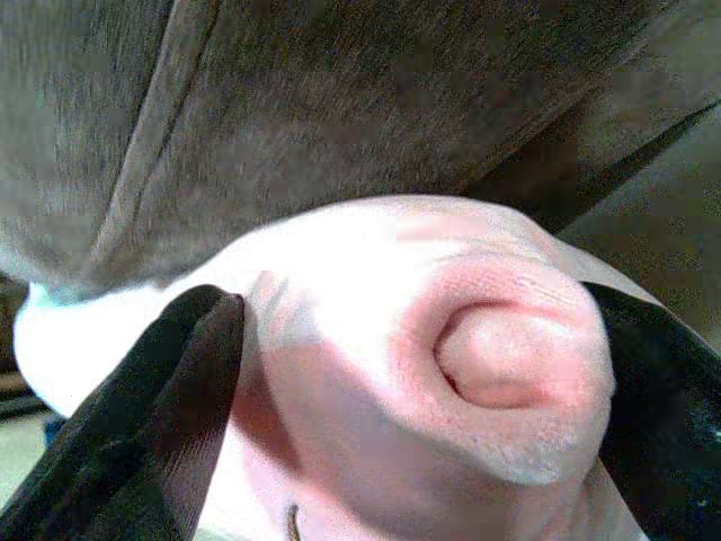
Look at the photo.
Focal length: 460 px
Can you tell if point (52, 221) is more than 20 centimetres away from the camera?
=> no
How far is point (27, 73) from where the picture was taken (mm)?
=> Around 79 millimetres.
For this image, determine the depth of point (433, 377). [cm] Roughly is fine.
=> Its depth is about 7 centimetres.
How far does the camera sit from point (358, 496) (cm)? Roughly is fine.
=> 7 centimetres from the camera.
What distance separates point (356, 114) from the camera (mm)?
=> The depth is 105 millimetres.
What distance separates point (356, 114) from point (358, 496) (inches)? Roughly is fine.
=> The distance is about 3 inches.
